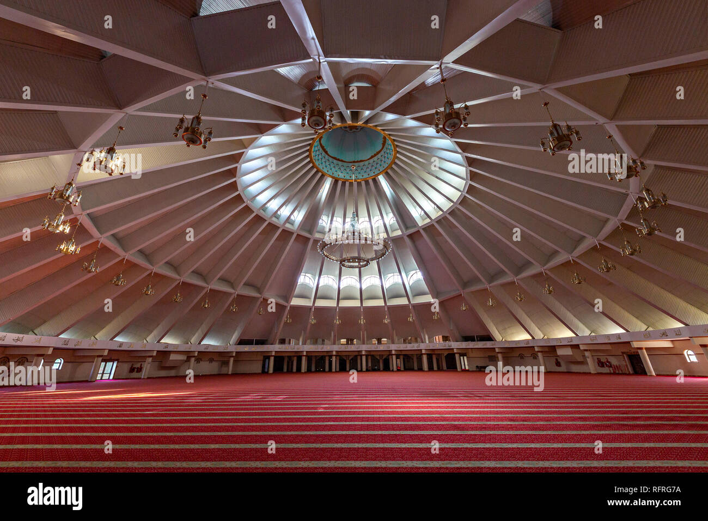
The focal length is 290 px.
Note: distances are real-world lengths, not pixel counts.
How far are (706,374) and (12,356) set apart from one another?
124ft

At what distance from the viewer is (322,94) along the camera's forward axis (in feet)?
32.2

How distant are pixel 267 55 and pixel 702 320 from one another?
831 inches

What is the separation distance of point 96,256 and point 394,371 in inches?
921

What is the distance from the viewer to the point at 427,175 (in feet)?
54.9

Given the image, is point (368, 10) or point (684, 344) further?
point (684, 344)

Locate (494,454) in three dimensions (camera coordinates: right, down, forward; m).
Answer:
(1.51, 2.07, 3.10)

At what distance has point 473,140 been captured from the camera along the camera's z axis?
10375mm

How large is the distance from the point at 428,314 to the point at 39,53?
82.2ft

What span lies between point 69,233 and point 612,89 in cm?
1877

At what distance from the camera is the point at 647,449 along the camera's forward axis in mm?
3186

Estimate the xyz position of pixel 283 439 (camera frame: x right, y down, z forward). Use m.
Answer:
(-0.91, 2.32, 3.76)

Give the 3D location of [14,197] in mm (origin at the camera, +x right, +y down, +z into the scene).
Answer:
(-9587, -1779, 8203)

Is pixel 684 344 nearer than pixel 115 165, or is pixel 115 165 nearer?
pixel 115 165

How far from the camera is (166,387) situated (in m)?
12.8

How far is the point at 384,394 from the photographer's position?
8.92m

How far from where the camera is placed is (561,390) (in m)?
9.20

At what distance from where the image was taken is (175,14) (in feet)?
18.9

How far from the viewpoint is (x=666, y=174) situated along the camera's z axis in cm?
961

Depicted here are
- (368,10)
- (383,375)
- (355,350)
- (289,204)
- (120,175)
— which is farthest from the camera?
(355,350)

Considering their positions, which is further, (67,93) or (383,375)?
(383,375)

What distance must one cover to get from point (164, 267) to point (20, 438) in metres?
14.8

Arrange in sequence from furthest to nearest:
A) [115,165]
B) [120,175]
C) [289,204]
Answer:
[289,204], [120,175], [115,165]
